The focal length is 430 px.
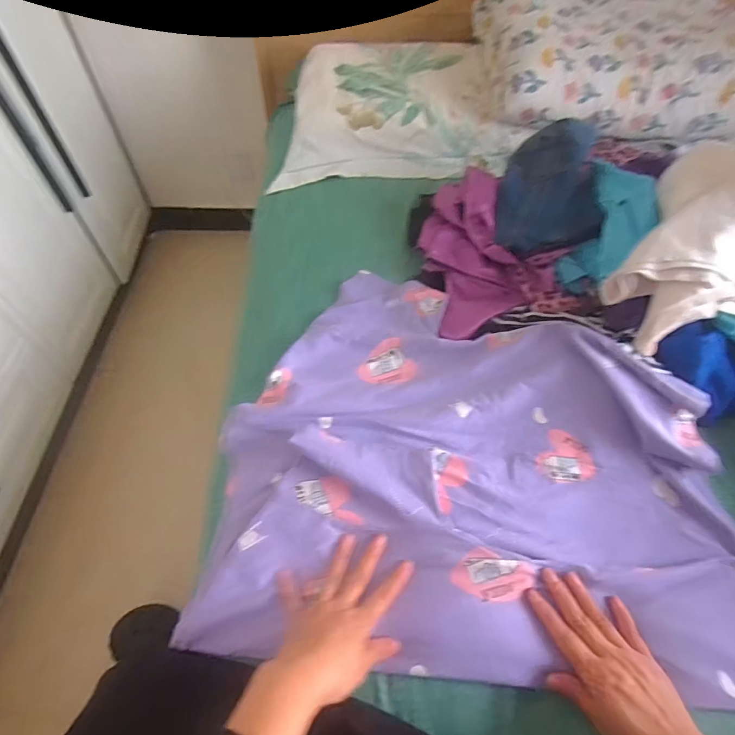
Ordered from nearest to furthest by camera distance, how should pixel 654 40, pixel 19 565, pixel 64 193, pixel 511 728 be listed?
1. pixel 511 728
2. pixel 654 40
3. pixel 19 565
4. pixel 64 193

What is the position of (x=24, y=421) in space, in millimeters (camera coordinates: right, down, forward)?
(-764, 120, 950)

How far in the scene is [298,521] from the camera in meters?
0.480

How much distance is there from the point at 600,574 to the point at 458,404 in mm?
233

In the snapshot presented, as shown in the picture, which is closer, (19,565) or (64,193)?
(19,565)

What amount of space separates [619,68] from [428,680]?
103.6 cm

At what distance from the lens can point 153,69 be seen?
1.220 meters

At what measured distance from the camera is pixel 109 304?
4.264ft

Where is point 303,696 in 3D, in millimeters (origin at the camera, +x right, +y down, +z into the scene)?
(-48, 248, 322)

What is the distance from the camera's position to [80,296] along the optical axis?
1.162 meters

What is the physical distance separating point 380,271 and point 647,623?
576 millimetres

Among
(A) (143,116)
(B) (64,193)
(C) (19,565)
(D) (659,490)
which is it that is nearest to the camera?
(D) (659,490)

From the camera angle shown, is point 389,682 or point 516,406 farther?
point 516,406

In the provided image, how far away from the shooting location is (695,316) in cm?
49.6

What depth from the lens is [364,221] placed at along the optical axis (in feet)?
2.570

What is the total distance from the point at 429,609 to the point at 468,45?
115.6 cm

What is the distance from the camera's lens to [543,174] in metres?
0.661

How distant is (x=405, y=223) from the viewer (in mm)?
789

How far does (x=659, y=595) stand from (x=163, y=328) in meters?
1.288

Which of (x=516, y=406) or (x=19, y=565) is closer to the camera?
(x=516, y=406)

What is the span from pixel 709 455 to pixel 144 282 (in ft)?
4.786

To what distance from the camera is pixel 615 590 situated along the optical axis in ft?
1.445

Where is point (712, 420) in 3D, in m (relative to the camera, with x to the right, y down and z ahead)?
(0.462, 0.072, 0.572)
